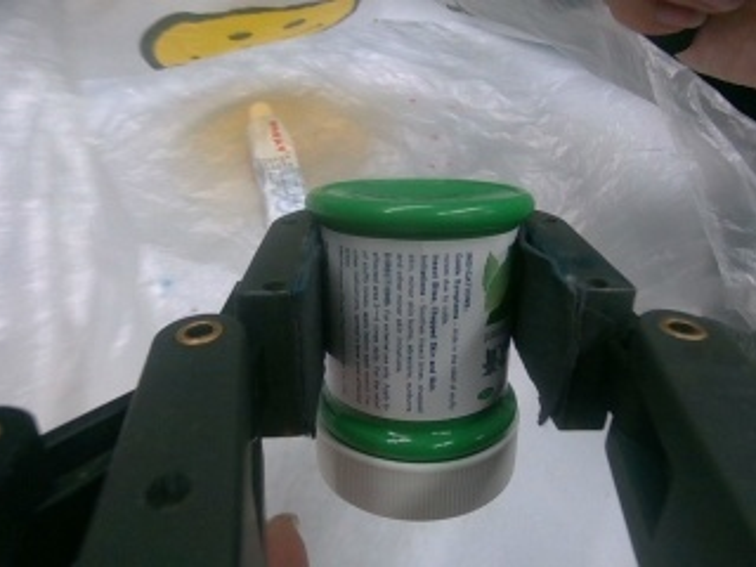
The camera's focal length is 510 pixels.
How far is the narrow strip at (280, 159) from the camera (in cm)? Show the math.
Physical size ≈ 2.2 cm
Opposite edges: (254, 166), (295, 156)
Size in pixels = √((295 − 254)² + (166 − 156)²) = 42 px
Depth = focal length × physical size / size in pixels = 510 × 2.2 / 42 = 26.7 cm
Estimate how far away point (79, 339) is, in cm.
20.7
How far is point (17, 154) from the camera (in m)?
0.262
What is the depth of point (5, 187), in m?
0.248
